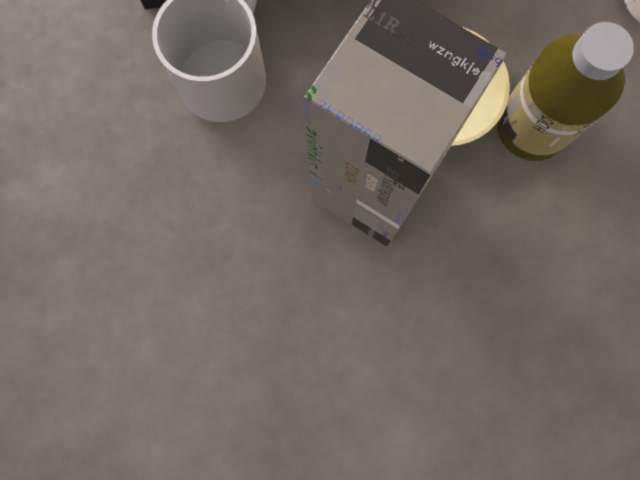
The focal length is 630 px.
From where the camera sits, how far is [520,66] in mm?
499

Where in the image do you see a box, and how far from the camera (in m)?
(391, 111), 0.285 m

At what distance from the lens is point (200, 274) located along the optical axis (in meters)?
0.472

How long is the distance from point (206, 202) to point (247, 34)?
12.9cm

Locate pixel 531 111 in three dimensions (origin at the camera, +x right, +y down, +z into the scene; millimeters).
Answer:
(141, -86, 421)

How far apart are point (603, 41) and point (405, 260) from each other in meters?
0.197

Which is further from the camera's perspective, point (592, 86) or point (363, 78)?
point (592, 86)

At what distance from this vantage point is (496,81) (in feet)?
1.557

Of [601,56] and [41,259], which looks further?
[41,259]

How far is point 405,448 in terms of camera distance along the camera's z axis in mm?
449

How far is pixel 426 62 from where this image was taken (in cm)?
28.9

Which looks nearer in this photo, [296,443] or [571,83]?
[571,83]

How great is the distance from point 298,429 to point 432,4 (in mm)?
348

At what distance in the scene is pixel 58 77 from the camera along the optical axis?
50.0 cm

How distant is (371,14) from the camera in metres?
0.293

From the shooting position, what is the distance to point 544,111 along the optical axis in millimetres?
408

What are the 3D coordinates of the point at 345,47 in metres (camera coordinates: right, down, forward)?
(0.012, -0.089, 0.290)

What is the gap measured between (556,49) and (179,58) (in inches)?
10.68
